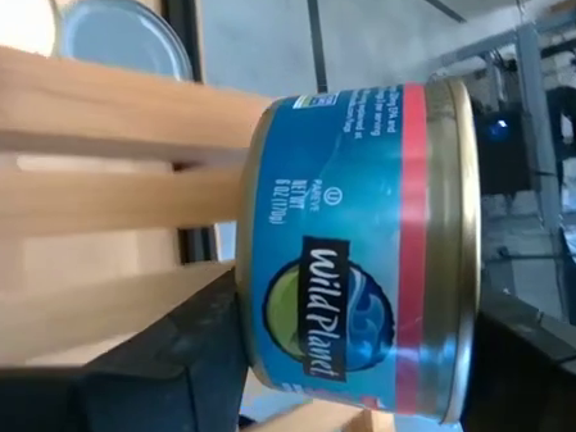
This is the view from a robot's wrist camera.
What is the distance between the camera and the blue-labelled can @ x=363, y=245?

about 0.08m

Distance of point x=508, y=51 from the lens?

about 2.63m

Q: distance between point x=531, y=48 and point x=395, y=168?

about 2.85m

Can you tell if point x=436, y=58 is more than 2m away from the camera? Yes or no?

yes

